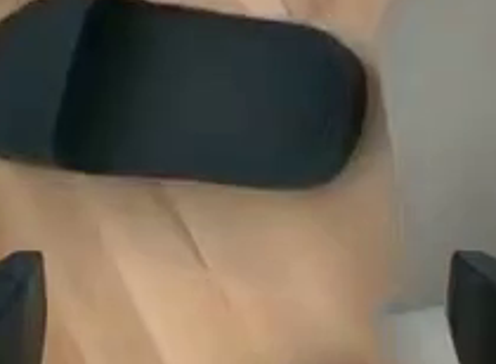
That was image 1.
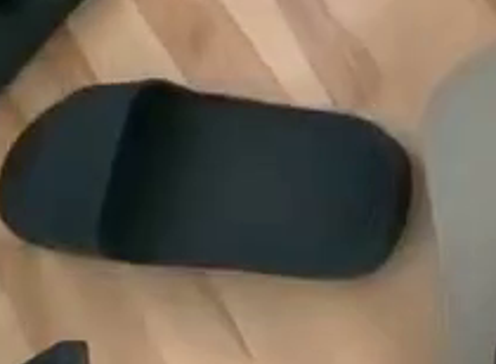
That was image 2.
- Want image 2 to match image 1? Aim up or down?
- Down
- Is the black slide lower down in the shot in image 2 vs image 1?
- Yes
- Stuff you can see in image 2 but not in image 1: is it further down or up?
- Up
